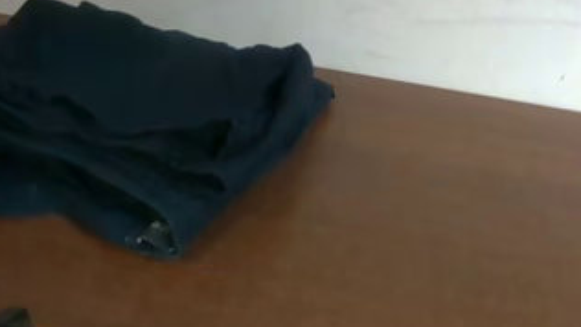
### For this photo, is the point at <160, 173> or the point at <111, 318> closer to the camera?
the point at <111, 318>

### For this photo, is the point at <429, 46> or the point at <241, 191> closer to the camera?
the point at <241, 191>

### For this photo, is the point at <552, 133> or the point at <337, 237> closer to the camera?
the point at <337, 237>

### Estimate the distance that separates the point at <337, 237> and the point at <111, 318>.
about 15 centimetres

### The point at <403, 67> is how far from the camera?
about 61 centimetres

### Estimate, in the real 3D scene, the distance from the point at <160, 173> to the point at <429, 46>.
about 33 centimetres

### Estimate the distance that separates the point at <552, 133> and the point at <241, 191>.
about 31 centimetres

